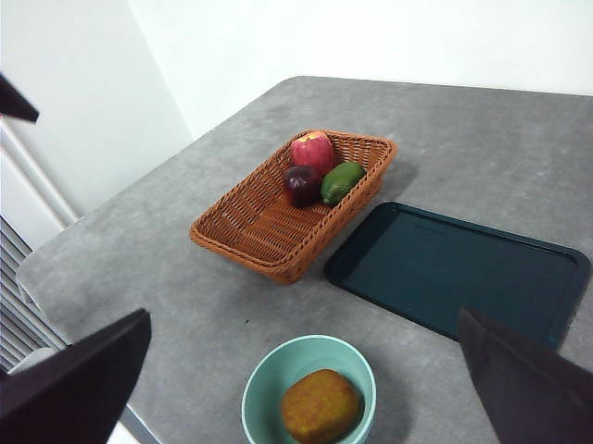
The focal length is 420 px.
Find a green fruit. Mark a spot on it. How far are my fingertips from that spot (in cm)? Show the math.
Where the fingertips would meet: at (307, 320), depth ≈ 12.3 cm
Green fruit: at (341, 181), depth ≈ 59.0 cm
Forward = object depth − fingertip depth = 59.0 − 12.3 = 46.7 cm
Right of the fingertips ≈ 5.2 cm
Down from the fingertips ≈ -8.5 cm
Straight-line distance = √(forward² + right² + down²) = √(46.7² + 5.2² + (-8.5)²) = 47.8 cm
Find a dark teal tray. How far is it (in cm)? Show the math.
Pixel: (463, 267)
Edge pixels: (339, 248), (575, 310)
Apparent size = √((575 − 339)² + (310 − 248)²) = 244 px
Actual size ≈ 27.2 cm
Depth = focal length × actual size / apparent size = 420 × 27.2 / 244 = 46.8 cm
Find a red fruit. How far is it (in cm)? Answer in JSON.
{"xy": [313, 147], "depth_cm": 64.9}
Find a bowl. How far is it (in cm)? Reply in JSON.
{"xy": [268, 378], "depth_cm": 41.0}
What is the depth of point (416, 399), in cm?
39.7
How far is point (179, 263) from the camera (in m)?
0.635
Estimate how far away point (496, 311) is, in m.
0.438
